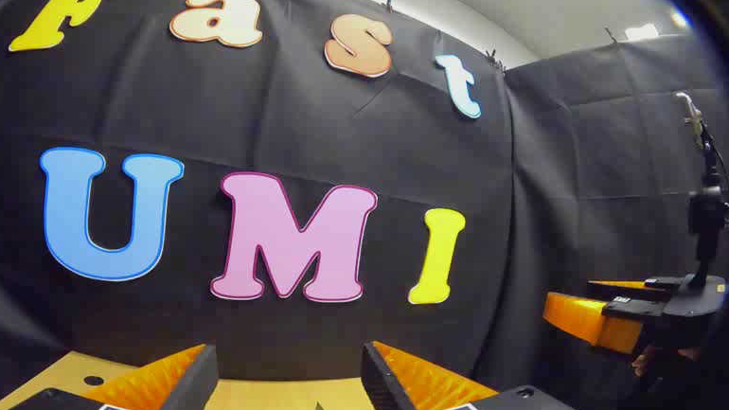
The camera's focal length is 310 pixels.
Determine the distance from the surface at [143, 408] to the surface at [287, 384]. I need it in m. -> 0.733
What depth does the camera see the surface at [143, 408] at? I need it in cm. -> 5.8
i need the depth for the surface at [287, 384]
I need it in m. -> 0.632
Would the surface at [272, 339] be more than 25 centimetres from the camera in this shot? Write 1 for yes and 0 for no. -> 1
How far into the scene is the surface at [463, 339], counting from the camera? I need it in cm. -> 83.8
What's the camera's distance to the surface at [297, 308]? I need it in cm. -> 63.6
